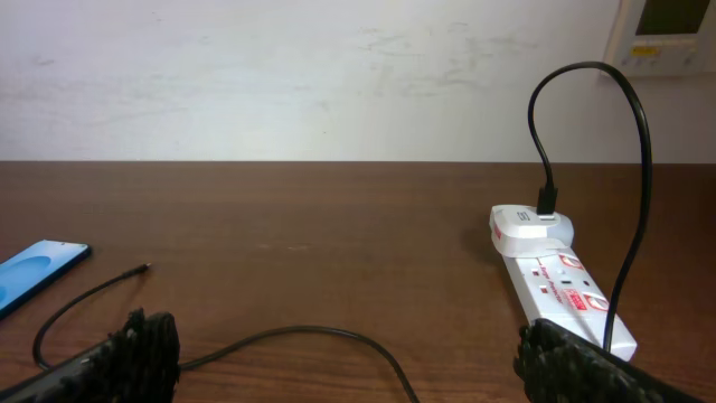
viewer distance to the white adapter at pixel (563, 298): 302mm.
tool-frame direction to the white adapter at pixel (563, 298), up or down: Down.
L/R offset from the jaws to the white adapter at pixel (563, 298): Right: 174mm.
